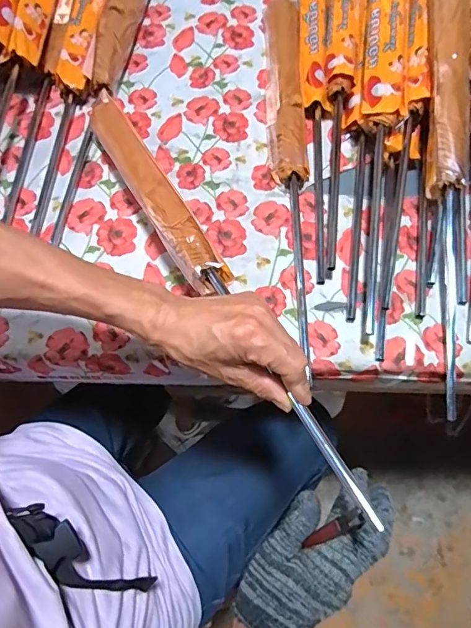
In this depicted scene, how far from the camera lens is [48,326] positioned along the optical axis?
1.625 ft

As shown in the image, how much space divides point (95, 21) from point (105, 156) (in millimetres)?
209

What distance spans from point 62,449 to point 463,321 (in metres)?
0.508

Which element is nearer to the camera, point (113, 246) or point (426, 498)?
point (113, 246)

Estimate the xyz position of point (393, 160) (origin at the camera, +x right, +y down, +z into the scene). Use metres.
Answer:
(0.200, -0.196, 0.569)

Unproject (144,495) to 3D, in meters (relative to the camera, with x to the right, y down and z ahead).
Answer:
(-0.111, 0.221, 0.546)

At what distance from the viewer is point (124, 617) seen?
41.9 cm

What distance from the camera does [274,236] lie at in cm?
54.4

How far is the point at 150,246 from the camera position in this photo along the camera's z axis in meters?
0.536

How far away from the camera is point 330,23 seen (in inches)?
25.08

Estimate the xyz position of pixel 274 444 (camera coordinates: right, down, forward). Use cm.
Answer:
(5.4, 17.9, 61.5)

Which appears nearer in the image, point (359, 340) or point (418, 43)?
point (359, 340)

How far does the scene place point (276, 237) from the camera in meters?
0.544

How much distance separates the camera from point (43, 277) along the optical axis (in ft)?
1.097

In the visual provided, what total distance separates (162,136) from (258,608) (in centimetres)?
54.9

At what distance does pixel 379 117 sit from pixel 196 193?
241mm

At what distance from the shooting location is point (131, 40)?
2.134 ft

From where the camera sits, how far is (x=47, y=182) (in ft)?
1.877

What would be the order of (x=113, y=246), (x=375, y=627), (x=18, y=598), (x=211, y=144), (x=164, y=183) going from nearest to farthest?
1. (x=18, y=598)
2. (x=164, y=183)
3. (x=113, y=246)
4. (x=211, y=144)
5. (x=375, y=627)

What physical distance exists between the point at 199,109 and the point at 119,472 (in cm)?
49.8

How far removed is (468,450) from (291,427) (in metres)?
0.809

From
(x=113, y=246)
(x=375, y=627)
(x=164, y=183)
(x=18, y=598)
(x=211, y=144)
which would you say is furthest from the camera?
(x=375, y=627)
